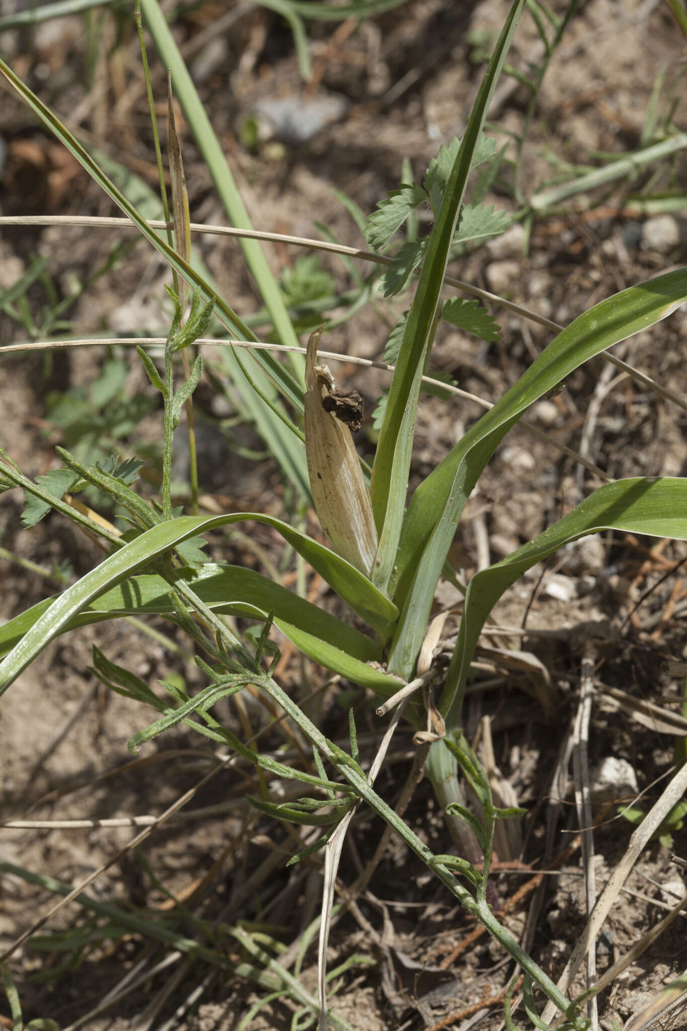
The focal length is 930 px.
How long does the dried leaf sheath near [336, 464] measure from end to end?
49mm
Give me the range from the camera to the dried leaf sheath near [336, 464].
189mm
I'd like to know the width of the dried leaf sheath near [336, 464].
10mm
